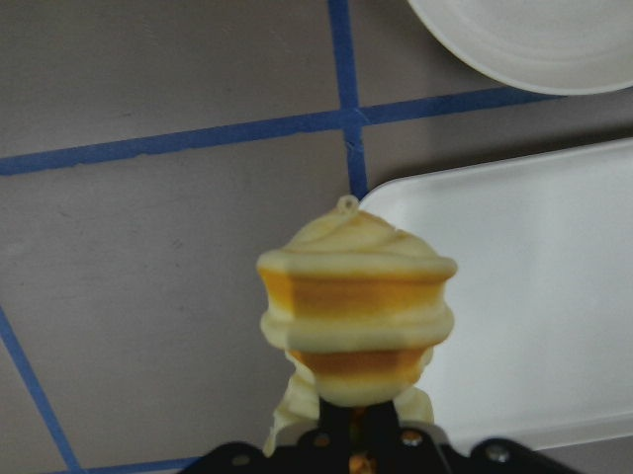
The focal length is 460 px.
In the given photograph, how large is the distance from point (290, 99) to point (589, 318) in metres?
0.24

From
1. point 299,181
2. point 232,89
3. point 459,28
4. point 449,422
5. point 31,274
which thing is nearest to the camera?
point 459,28

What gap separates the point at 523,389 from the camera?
323 mm

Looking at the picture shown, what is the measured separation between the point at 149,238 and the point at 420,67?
18.0 cm

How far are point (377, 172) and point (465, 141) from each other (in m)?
0.05

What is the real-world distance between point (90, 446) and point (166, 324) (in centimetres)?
13.1

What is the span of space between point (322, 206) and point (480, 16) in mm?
125

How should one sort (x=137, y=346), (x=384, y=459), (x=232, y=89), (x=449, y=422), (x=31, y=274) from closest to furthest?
(x=384, y=459) < (x=232, y=89) < (x=31, y=274) < (x=137, y=346) < (x=449, y=422)

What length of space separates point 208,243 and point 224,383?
4.23 inches

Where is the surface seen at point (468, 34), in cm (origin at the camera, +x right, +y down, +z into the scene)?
(7.1, -9.6, 21.7)

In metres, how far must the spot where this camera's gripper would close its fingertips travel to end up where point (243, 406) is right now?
0.19

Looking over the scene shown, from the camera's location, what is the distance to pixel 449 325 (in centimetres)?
13.6

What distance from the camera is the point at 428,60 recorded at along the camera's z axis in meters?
0.23

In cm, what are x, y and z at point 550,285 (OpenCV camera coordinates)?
(14.6, 3.1, 28.9)

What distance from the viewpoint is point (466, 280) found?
28.6cm

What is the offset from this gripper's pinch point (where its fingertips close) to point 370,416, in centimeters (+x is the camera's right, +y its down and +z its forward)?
(0.3, -0.7, -3.1)

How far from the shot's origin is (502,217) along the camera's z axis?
0.883 ft

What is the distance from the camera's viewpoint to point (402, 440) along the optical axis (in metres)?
0.11

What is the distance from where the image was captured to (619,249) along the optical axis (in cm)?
27.9

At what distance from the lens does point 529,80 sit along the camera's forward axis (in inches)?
8.46

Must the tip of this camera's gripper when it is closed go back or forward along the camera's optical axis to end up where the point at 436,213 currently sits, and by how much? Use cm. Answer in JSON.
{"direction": "forward", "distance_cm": 10.7}

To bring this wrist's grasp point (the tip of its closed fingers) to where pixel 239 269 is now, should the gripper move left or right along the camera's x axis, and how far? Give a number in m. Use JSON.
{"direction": "left", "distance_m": 0.060}

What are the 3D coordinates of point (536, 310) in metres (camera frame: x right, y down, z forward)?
(0.140, 0.047, 0.296)

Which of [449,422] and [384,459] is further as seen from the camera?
[449,422]

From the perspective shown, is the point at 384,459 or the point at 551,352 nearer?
the point at 384,459

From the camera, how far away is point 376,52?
0.23m
